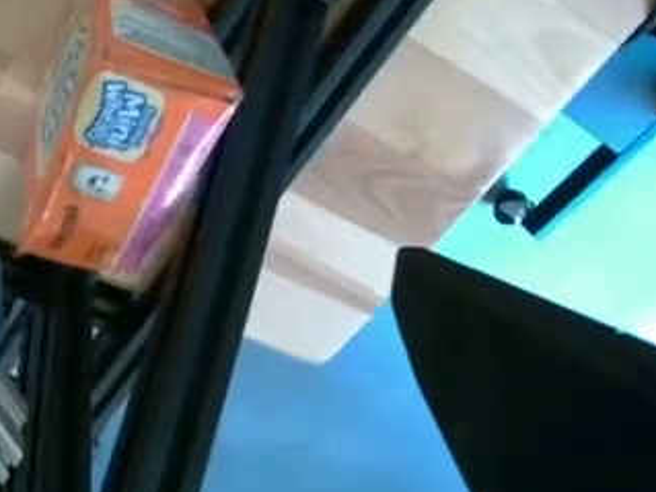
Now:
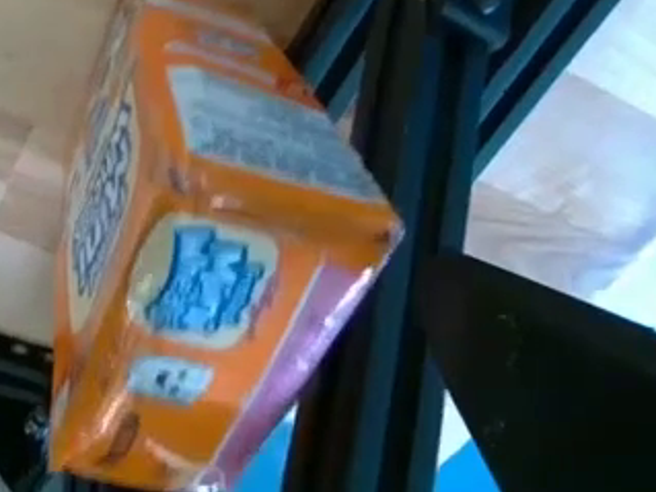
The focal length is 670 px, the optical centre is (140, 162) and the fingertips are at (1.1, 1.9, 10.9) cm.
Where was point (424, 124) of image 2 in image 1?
[278, 54]
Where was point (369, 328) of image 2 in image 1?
[223, 167]
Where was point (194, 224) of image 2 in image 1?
[115, 78]
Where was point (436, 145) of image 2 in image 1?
[285, 67]
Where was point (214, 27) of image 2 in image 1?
out of view
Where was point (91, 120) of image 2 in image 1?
[58, 48]
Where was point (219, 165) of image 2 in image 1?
[131, 46]
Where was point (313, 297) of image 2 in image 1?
[187, 132]
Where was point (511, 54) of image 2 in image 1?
[364, 23]
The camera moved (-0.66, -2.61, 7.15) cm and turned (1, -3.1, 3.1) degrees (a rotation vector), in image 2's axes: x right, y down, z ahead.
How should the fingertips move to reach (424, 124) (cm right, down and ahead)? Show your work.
In image 1: (278, 54)
Lens distortion: small
Without the rotation = (278, 54) rotated by (-1, 3.1, -3.1) degrees = (310, 56)
Parallax in x = 310 - 424 = -114 px
Pixels from centre = 310 - 140 = 170 px
Depth = (focal length * move right - pixels from centre * move ahead) / parallax = (670 * (-0.66) - 170 * 7.15) / (-114) = (-442.2 - 1215.5) / (-114) = -1657.7 / (-114) = 14.5 cm
Right of the camera = (x - centre x) * depth / focal length = (424 - 140) * 14.5 / 670 = 6.1 cm
Down from the camera = (y - centre y) * depth / focal length = (124 - 162) * 14.5 / 670 = -0.8 cm
From the fingertips = (right, down, depth) - fingertips = (6.1, -0.8, 14.5) - (1.1, 1.9, 10.9) = (5.0, -2.7, 3.6) cm
Between the fingers? no
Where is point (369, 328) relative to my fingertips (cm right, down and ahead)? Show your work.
In image 1: (223, 167)
Lens distortion: small
Without the rotation = (223, 167) rotated by (-1, 3.1, -3.1) degrees = (261, 173)
Parallax in y = 173 - 328 = -155 px
Pixels from centre = 173 - 162 = 11 px
Depth = (focal length * move down - pixels from centre * move ahead) / parallax = (670 * (-2.61) - 11 * 7.15) / (-155) = (-1748.7 - 78.65) / (-155) = -1827.35 / (-155) = 11.8 cm
Right of the camera = (x - centre x) * depth / focal length = (369 - 140) * 11.8 / 670 = 4.0 cm
Down from the camera = (y - centre y) * depth / focal length = (328 - 162) * 11.8 / 670 = 2.9 cm
From the fingertips = (right, down, depth) - fingertips = (4.0, 2.9, 11.8) - (1.1, 1.9, 10.9) = (2.9, 1.0, 0.9) cm
Between the fingers? maybe
